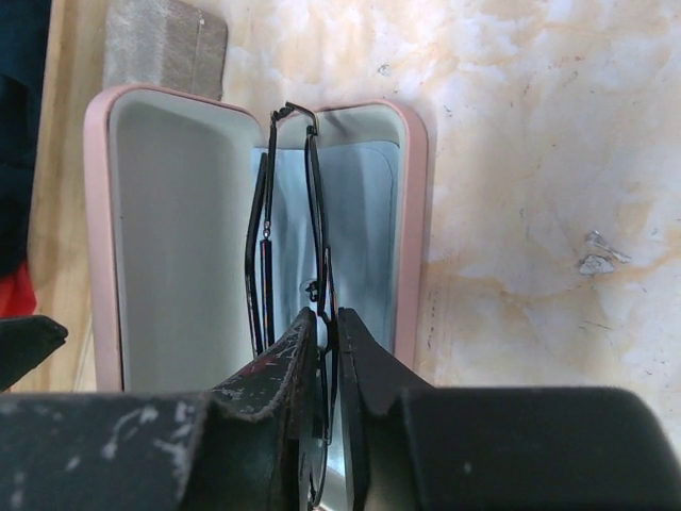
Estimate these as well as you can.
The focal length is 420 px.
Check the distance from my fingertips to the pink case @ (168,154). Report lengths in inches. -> Distance from the claw tips to the pink case @ (168,154) is estimated at 3.0 in.
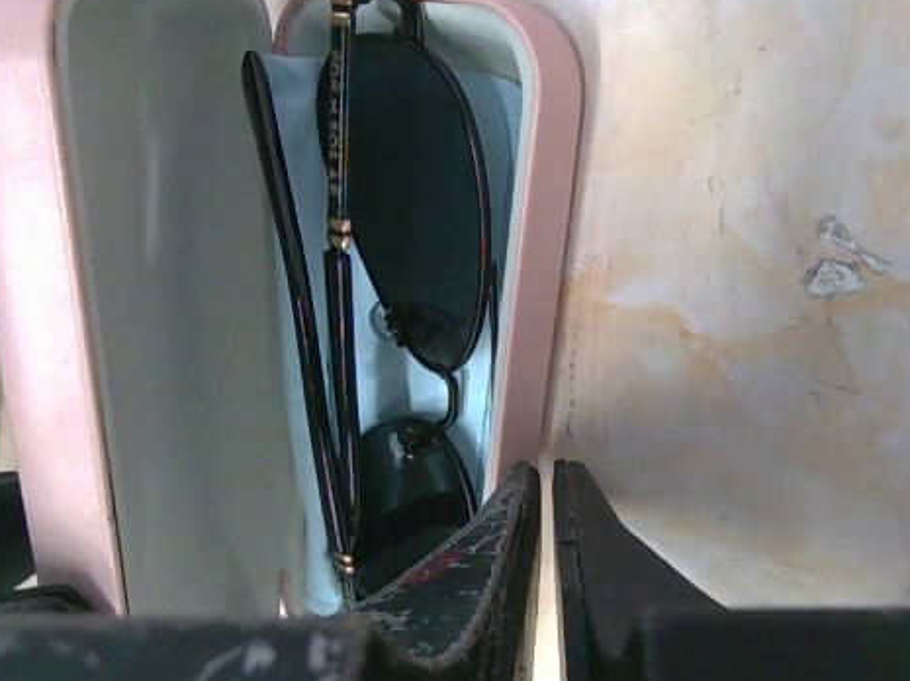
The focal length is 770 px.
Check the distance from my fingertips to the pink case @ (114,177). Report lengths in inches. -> Distance from the claw tips to the pink case @ (114,177) is estimated at 3.5 in.
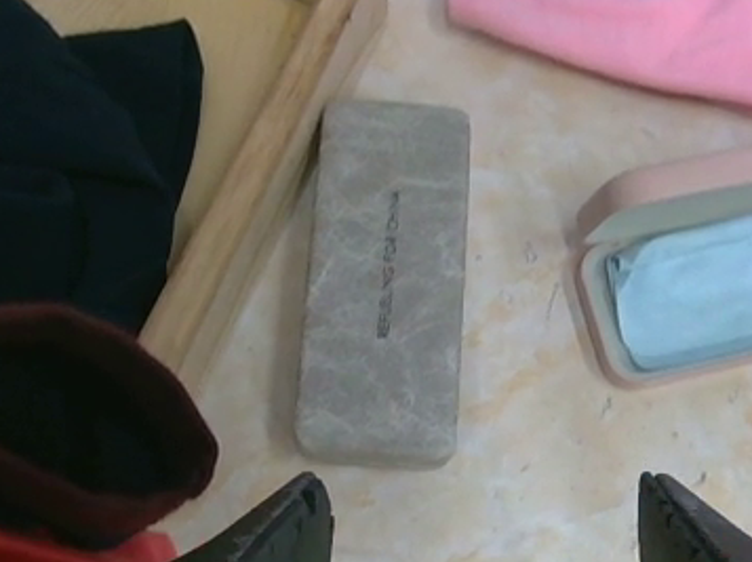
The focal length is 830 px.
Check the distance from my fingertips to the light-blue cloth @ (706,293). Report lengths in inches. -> Distance from the claw tips to the light-blue cloth @ (706,293) is estimated at 10.6 in.
